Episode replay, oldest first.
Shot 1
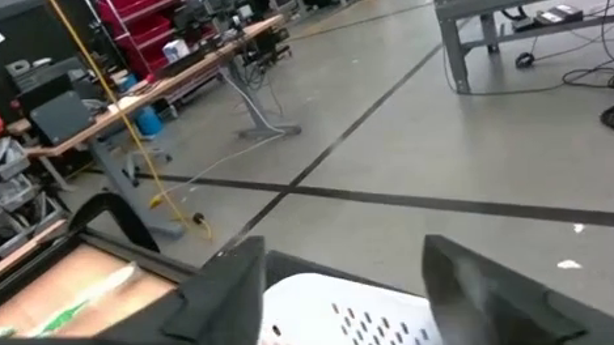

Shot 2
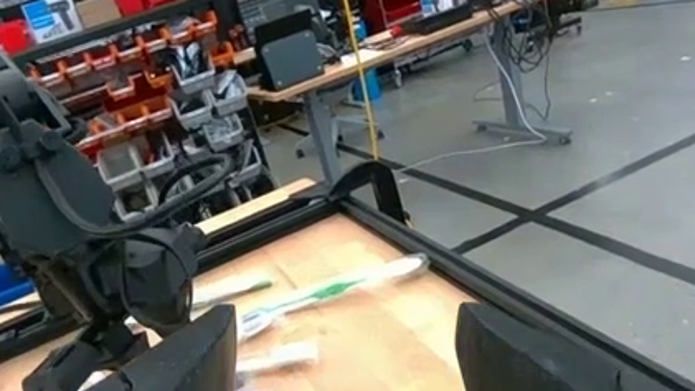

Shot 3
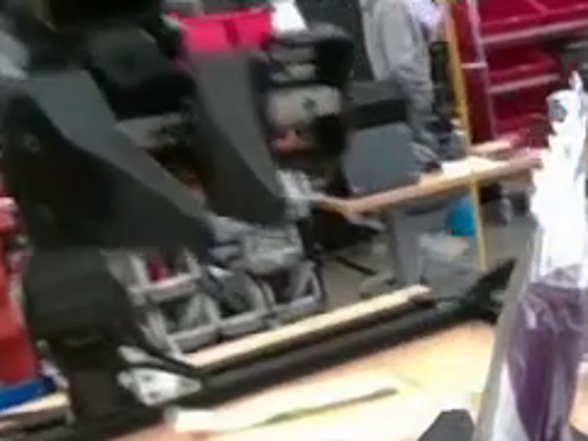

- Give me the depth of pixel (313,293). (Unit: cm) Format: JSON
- {"value_cm": 237}
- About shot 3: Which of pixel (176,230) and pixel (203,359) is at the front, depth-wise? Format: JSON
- {"value": "pixel (176,230)"}
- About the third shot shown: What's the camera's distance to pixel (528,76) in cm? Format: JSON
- {"value_cm": 511}
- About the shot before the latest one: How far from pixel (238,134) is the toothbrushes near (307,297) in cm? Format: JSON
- {"value_cm": 176}
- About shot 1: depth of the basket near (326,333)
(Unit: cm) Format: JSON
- {"value_cm": 25}
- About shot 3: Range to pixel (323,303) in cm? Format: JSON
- {"value_cm": 241}
